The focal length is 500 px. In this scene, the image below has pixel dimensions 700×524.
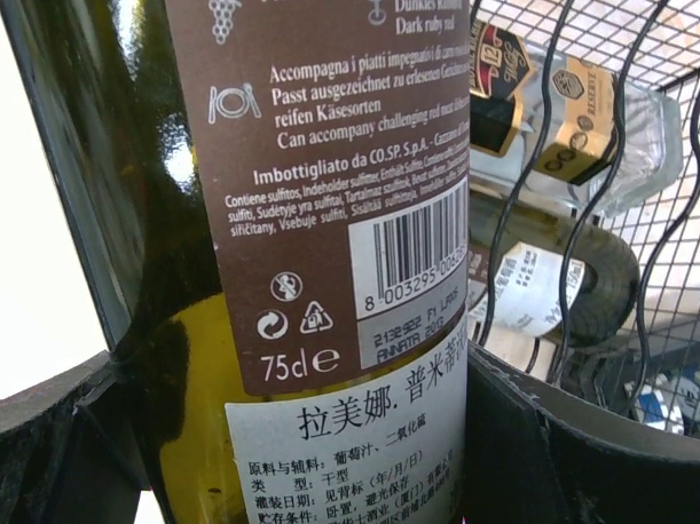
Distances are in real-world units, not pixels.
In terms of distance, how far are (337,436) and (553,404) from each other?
0.04 m

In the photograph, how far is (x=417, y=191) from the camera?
7.7cm

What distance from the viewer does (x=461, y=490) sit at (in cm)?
10.9

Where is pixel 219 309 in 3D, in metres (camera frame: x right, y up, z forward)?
(-0.020, -0.007, 0.073)

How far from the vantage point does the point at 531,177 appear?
30.4 centimetres

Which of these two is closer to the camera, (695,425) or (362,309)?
(362,309)

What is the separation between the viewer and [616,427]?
0.258 feet

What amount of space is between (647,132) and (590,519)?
287 millimetres

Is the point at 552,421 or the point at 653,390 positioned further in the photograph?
the point at 653,390

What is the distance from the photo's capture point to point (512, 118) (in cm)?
26.6

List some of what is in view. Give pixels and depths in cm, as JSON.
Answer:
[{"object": "brown label", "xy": [333, 198], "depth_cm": 6.9}]

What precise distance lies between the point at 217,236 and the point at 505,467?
0.07m

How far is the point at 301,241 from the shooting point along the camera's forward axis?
2.75 inches

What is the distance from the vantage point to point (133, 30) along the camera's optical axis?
62mm

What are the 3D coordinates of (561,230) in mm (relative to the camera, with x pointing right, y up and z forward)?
(114, 17, 277)

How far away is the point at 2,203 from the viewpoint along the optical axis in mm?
304

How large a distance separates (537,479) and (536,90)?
238 mm

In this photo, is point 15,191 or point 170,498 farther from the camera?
point 15,191
